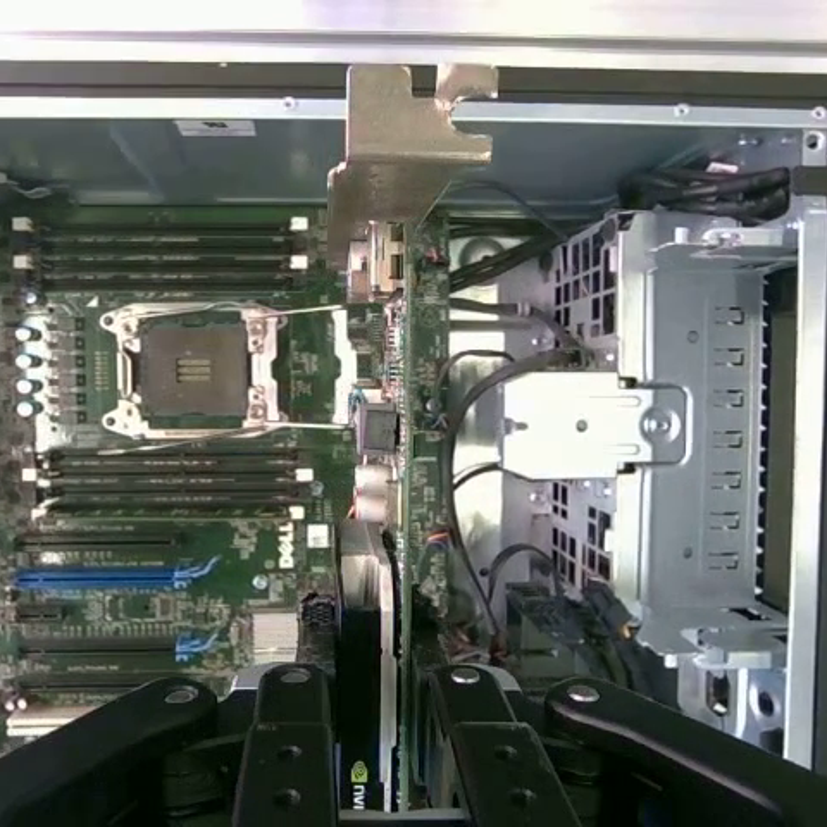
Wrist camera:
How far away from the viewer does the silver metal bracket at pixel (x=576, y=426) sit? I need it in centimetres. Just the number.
30.8
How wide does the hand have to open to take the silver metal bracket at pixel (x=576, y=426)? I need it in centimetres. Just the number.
4.8
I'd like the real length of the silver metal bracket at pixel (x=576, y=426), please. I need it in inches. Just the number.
3.3
